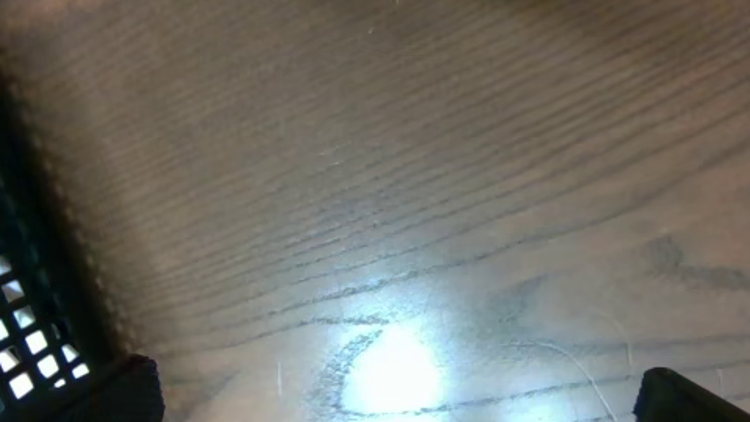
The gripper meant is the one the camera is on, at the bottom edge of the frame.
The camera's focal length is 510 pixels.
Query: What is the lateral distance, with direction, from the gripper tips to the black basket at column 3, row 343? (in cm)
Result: Left by 15.9 cm.
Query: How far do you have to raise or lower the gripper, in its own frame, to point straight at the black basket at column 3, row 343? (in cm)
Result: Down by 6.0 cm.
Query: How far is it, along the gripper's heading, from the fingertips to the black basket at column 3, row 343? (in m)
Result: Around 0.091 m.
